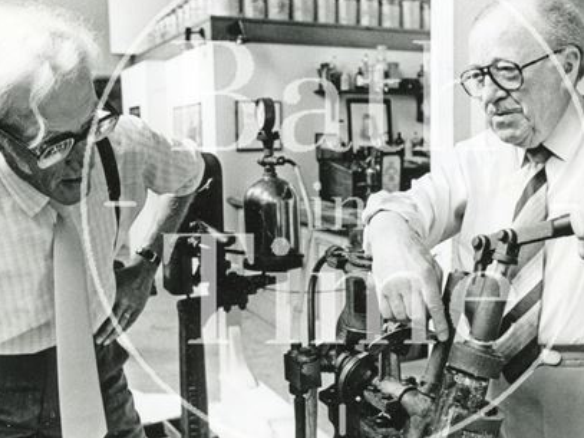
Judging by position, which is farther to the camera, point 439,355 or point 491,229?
point 491,229

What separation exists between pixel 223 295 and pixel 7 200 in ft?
2.76

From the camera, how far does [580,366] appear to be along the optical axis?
1.42 meters

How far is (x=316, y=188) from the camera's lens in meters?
5.16

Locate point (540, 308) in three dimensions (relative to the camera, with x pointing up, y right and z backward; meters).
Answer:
(-0.19, 0.53, -1.44)

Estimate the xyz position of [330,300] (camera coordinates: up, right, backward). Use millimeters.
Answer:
(-325, 155, -2712)

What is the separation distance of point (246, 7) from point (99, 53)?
396cm

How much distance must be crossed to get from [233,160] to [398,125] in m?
1.47

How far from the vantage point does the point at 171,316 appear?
626cm

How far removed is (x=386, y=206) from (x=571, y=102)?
475 mm

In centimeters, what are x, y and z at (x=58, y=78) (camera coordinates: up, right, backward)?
(26, -44, -132)

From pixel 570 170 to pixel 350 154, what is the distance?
309cm

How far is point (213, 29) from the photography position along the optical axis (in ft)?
17.0

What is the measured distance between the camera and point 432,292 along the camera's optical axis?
1.21 metres

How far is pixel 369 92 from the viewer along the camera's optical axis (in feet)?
18.7

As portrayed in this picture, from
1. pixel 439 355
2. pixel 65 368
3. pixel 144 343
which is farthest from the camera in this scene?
pixel 144 343

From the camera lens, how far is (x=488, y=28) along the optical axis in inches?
56.1

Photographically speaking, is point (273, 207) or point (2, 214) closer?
point (2, 214)

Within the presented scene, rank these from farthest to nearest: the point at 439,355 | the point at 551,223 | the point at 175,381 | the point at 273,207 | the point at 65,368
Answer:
the point at 175,381 → the point at 273,207 → the point at 65,368 → the point at 439,355 → the point at 551,223

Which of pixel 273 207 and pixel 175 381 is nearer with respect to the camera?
pixel 273 207

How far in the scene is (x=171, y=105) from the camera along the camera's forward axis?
658 centimetres

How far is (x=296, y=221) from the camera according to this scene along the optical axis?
6.90ft

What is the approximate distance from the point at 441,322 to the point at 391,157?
118 inches
